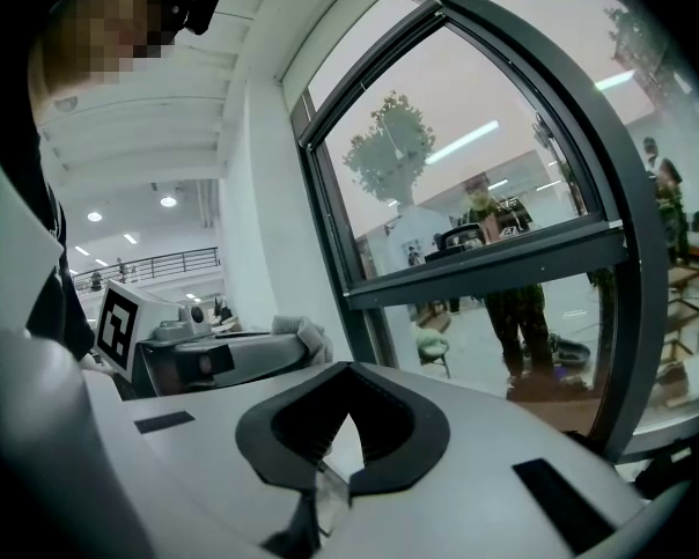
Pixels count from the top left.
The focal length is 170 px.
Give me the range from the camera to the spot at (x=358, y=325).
around 30.0 inches
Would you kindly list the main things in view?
Gripper, window, person with blurred face, black-and-white marker, grey cloth, railing, ceiling lights, reflections
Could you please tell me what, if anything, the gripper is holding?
The gripper does not appear to be holding anything.
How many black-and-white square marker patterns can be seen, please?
One
